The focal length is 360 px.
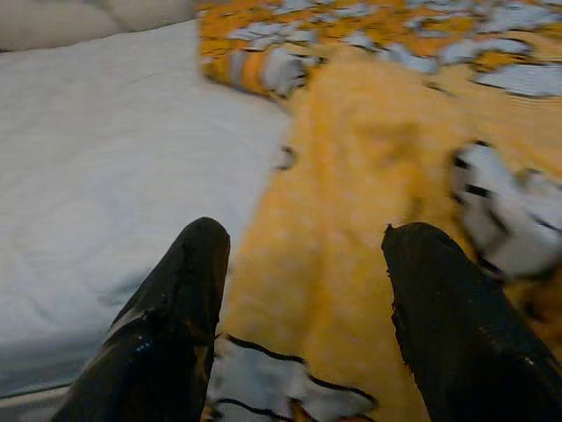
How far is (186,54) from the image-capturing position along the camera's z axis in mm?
847

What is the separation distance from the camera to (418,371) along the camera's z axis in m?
0.08

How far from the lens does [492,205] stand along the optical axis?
27.3 cm

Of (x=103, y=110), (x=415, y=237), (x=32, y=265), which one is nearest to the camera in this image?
(x=415, y=237)

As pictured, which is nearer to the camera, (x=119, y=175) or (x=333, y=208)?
(x=333, y=208)

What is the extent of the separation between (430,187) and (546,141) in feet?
0.58

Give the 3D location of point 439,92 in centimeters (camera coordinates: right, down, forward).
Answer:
(15.5, -11.3, 34.3)

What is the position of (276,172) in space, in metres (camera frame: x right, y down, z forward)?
(-0.004, -0.038, 0.374)

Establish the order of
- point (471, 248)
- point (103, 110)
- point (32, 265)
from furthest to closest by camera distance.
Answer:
point (103, 110) → point (32, 265) → point (471, 248)

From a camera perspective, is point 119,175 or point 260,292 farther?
point 119,175

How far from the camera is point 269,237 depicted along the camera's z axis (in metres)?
0.33

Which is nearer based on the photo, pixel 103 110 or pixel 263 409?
pixel 263 409

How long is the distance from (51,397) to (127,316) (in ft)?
1.26

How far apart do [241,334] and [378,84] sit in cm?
28.9

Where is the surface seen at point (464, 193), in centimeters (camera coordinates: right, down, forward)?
(14.9, -1.2, 28.6)

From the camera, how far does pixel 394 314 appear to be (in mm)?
98

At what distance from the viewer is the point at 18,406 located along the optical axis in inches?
13.71

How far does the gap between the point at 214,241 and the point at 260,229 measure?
24.1 cm

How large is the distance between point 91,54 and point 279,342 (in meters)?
0.98

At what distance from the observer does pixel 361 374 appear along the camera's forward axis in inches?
12.35

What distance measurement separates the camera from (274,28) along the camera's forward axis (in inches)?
35.63

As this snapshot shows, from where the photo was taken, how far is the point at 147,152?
494 millimetres

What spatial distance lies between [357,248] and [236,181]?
0.17 m
